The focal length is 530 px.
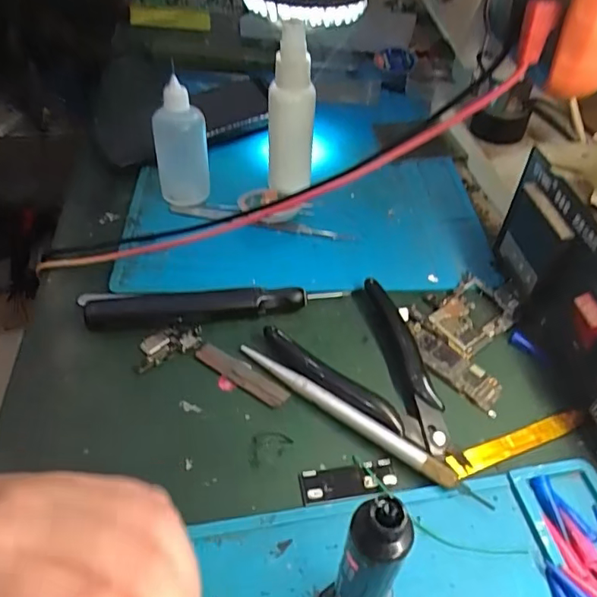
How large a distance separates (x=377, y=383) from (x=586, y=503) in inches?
4.28

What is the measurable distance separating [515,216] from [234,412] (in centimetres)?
19.5

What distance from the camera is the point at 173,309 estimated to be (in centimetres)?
30.2

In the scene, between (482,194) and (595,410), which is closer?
(595,410)

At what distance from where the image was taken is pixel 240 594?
0.682ft

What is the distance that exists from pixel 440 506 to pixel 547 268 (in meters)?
0.134

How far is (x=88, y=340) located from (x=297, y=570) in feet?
0.559

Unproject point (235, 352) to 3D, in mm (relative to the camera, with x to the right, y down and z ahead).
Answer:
(-35, 30, 295)

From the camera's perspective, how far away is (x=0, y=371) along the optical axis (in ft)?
4.039

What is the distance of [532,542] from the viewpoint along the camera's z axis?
0.734ft

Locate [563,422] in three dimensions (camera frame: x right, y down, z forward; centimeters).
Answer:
(13.3, 6.3, 26.6)

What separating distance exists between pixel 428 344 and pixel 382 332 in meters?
0.027

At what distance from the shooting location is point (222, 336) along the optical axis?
0.300m

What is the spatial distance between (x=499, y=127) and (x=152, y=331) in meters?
0.295

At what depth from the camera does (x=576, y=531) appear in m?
0.221

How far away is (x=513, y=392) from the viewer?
0.919ft

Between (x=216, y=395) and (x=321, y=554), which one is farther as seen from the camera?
(x=216, y=395)

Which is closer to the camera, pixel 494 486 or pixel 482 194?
pixel 494 486

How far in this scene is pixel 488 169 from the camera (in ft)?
1.313

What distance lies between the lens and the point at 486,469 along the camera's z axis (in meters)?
0.249

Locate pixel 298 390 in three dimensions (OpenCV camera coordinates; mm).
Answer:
(0, 47, 273)

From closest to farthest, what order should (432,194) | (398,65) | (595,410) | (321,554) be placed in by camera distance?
(321,554) < (595,410) < (432,194) < (398,65)

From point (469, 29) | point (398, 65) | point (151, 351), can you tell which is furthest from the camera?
point (398, 65)
